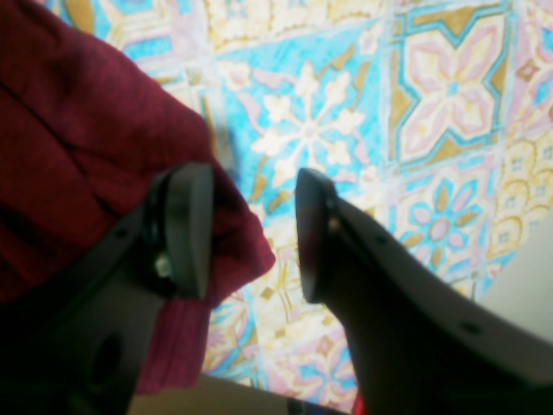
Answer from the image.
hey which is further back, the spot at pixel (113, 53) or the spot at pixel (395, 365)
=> The spot at pixel (113, 53).
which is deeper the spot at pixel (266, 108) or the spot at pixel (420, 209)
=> The spot at pixel (420, 209).
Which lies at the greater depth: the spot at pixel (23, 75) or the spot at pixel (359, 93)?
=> The spot at pixel (359, 93).
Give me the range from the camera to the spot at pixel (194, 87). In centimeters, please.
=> Approx. 13.4 cm.
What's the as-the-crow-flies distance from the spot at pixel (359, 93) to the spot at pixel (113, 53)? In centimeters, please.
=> Approx. 11.6 cm.
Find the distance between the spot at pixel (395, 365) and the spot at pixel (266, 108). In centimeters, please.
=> Approx. 11.8 cm.
